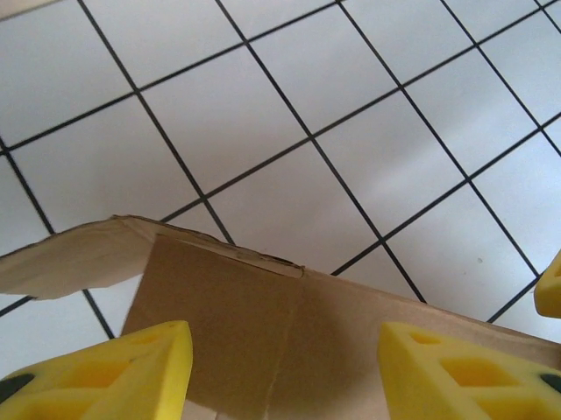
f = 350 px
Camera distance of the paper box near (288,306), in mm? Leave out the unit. 102
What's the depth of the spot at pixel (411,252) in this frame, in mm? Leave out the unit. 274
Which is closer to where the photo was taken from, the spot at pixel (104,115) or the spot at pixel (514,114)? spot at pixel (104,115)
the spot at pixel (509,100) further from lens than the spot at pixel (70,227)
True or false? True.
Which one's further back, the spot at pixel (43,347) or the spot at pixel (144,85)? spot at pixel (144,85)
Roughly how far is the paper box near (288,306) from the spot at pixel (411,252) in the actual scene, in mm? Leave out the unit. 200
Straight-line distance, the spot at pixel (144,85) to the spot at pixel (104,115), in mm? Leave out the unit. 38
